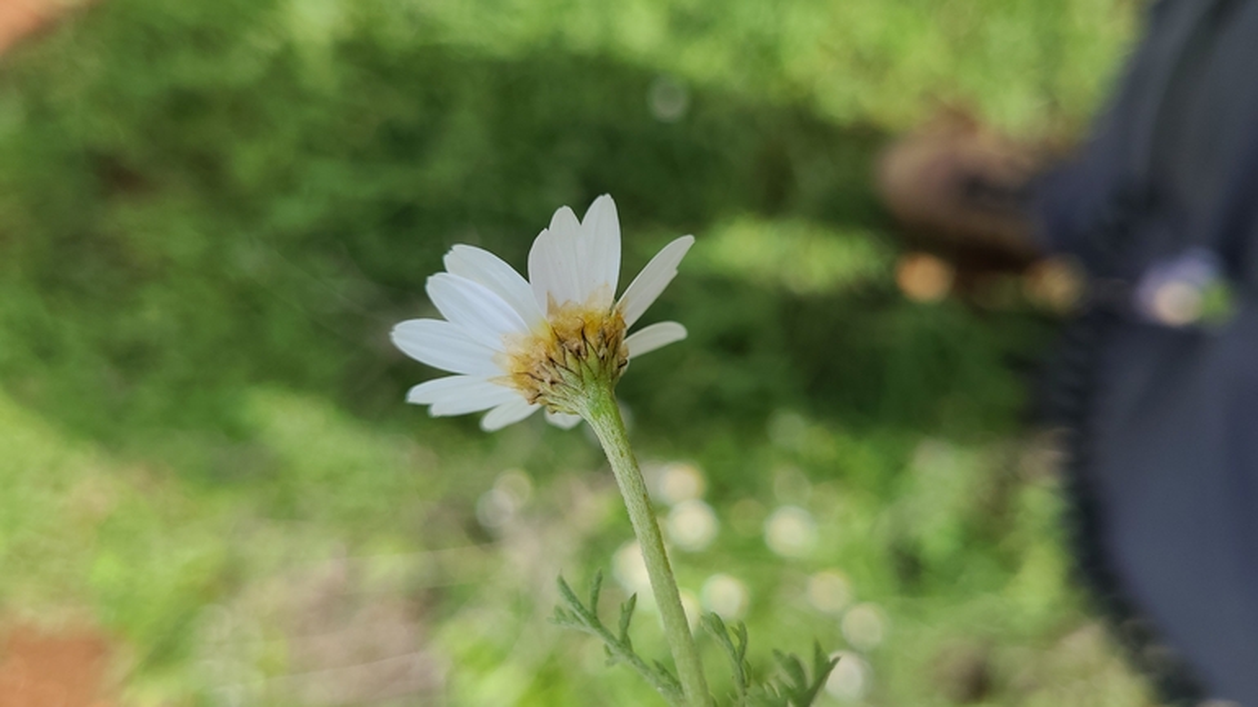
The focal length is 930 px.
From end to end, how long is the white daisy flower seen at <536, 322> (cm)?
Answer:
2.6 cm.
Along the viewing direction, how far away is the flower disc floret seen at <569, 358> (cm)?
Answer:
7.3 cm.
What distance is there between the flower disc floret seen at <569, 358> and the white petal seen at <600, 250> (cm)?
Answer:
0.9 cm.
